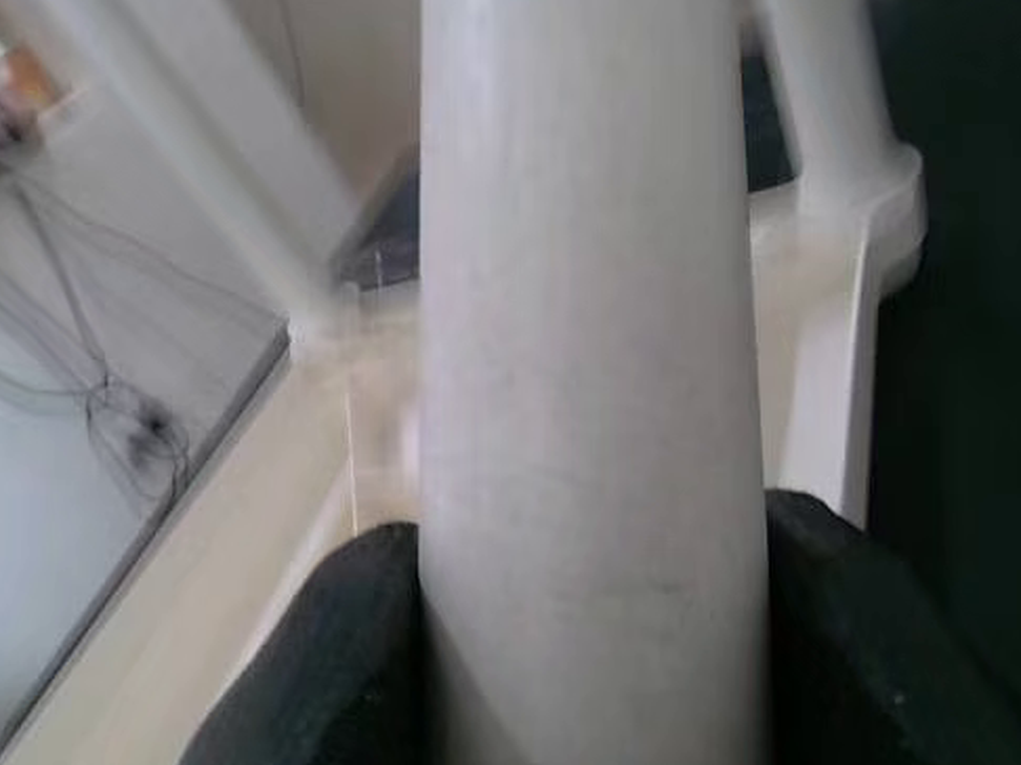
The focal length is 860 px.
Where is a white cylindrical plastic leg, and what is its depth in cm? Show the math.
Location: (595, 507)
Edges: (423, 461), (759, 458)
Size in the image = √((759 - 423)² + (461 - 458)²) = 336 px
Physical size ≈ 3.0 cm
Distance = focal length × physical size / size in the image = 860 × 3.0 / 336 = 7.7 cm
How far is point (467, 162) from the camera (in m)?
0.078
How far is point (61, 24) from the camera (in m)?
0.422
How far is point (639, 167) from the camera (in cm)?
7.4
